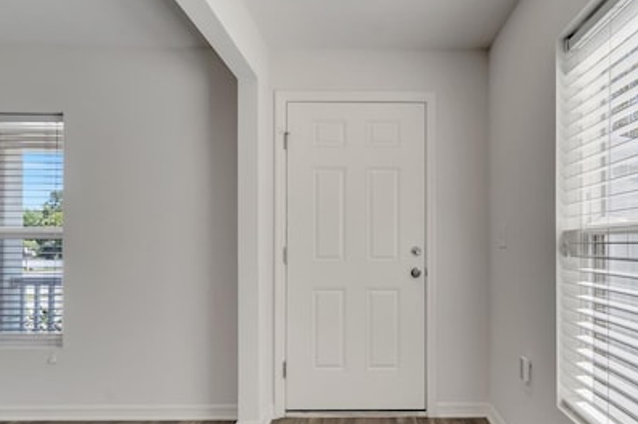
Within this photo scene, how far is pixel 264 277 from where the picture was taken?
2818 mm

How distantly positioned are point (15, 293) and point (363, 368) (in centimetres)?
231

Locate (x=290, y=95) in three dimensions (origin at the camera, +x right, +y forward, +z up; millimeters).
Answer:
(-165, 2996, 742)

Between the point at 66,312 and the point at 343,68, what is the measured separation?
233 centimetres

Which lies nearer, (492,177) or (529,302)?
(529,302)

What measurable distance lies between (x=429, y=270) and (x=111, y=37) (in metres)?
2.43

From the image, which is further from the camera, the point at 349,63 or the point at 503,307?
the point at 349,63

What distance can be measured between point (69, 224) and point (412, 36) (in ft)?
7.97

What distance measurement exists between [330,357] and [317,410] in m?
0.34

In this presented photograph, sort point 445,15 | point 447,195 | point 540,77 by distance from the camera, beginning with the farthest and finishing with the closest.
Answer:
point 447,195 → point 445,15 → point 540,77

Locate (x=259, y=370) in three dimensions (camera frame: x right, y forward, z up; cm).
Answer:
(-33, 273, -92)

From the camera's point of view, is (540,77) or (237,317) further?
(237,317)

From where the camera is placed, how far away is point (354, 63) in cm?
296

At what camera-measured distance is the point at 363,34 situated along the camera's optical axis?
273cm

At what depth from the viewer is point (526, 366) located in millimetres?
2043

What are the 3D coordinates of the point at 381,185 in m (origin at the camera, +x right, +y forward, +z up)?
(0.42, 2.92, 0.17)

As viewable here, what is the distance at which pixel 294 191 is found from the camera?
2981 mm

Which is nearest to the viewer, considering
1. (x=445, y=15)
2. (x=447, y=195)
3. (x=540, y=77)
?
(x=540, y=77)

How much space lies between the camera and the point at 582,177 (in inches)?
63.1

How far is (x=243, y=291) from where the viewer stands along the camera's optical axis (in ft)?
8.98

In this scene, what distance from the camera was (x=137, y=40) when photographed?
3.03 meters

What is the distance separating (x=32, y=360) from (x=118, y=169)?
1320 millimetres

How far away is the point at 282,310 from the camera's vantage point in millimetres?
2952
